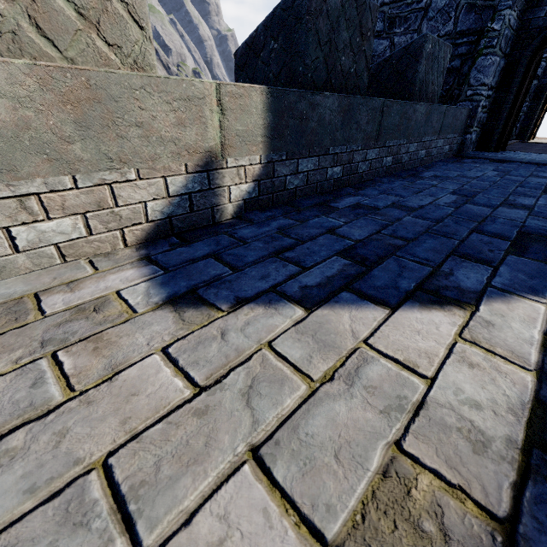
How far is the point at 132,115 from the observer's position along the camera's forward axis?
1.70 m

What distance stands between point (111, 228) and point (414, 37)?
905 cm

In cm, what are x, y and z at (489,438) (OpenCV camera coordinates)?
(66, 51, 84)

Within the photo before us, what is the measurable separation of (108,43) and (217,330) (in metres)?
1.92

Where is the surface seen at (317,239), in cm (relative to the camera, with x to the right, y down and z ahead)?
(35, -27, 216)

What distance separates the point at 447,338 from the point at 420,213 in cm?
194

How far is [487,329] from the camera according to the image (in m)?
1.28

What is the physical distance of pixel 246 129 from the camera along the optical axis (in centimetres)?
232

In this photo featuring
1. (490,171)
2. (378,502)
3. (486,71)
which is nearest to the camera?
(378,502)

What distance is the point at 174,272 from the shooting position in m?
1.67

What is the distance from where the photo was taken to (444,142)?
19.9 ft

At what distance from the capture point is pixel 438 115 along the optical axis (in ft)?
17.1

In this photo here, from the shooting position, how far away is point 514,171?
16.6 feet

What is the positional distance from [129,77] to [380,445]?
2192 mm

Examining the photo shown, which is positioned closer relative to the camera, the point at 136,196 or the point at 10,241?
the point at 10,241

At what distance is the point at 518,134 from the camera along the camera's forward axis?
12203 millimetres

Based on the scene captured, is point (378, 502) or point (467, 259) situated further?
point (467, 259)

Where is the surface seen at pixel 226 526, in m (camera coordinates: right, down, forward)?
(-0.11, 0.61, 0.66)

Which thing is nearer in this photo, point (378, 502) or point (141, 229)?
point (378, 502)

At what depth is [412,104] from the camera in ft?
14.1

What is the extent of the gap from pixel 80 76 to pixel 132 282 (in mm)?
1136

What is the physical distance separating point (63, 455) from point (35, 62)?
5.73ft

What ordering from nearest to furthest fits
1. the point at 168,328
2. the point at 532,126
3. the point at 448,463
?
1. the point at 448,463
2. the point at 168,328
3. the point at 532,126
